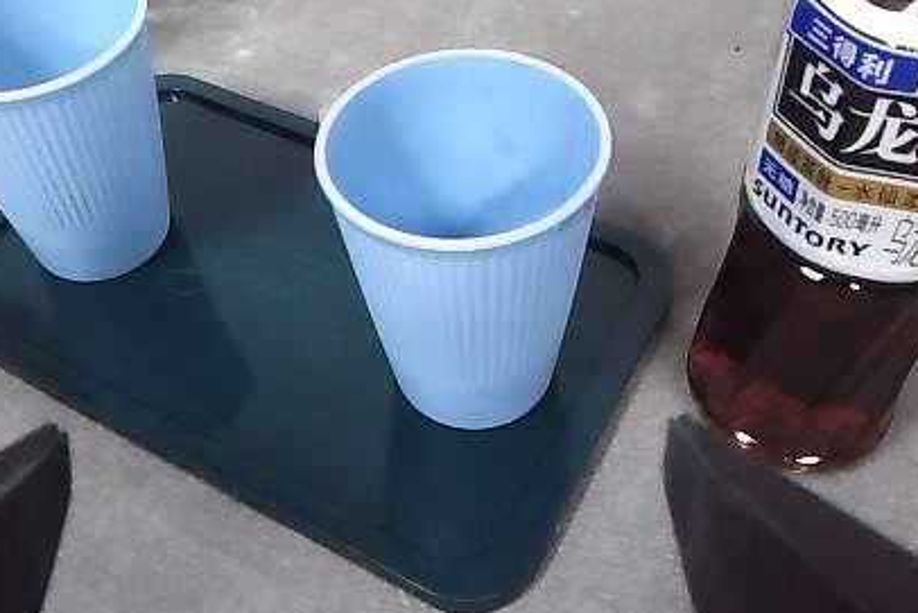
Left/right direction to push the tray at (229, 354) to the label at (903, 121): right.
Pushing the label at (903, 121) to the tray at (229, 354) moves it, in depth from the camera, farther
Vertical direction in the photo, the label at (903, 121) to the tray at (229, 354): down.
